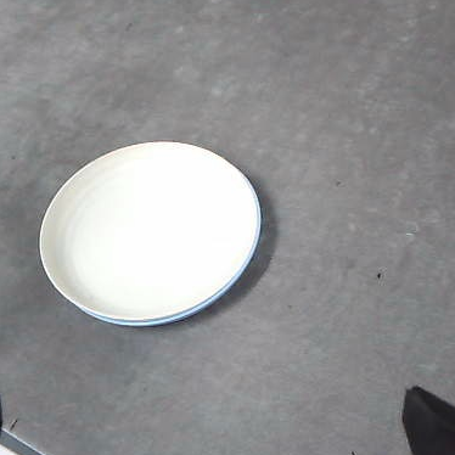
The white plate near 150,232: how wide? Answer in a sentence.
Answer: The breadth of the white plate near 150,232 is about 21.7 cm.
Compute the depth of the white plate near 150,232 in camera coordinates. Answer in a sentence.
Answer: The white plate near 150,232 is at a depth of 52.7 cm.
